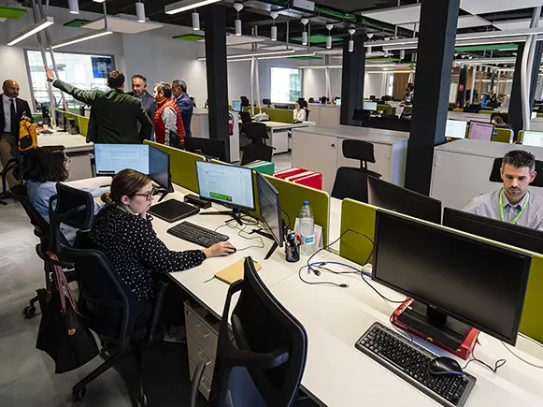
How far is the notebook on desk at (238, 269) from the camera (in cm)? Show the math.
Edge pixels: (219, 280), (256, 261)
True size ≈ 21.2 cm
Size in pixels = √((256 − 219)² + (280 − 261)²) = 42 px
Focal length ≈ 360 px
Distance = focal length × true size ÷ size in pixels = 360 × 21.2 ÷ 42 = 181.7 cm
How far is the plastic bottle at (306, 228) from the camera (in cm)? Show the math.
Edge pixels: (303, 201), (306, 256)
True size ≈ 31.6 cm
Size in pixels = √((306 − 303)² + (256 − 201)²) = 55 px
Distance = focal length × true size ÷ size in pixels = 360 × 31.6 ÷ 55 = 206.8 cm
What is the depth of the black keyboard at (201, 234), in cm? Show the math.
Edge pixels: (167, 231), (228, 238)
True size ≈ 39.7 cm
Size in pixels = √((228 − 167)² + (238 − 231)²) = 61 px
Distance = focal length × true size ÷ size in pixels = 360 × 39.7 ÷ 61 = 234.3 cm
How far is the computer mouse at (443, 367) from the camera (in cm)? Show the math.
Edge pixels: (428, 368), (462, 368)
True size ≈ 11.3 cm
Size in pixels = 462 − 428 = 34 px
Distance = focal length × true size ÷ size in pixels = 360 × 11.3 ÷ 34 = 119.6 cm
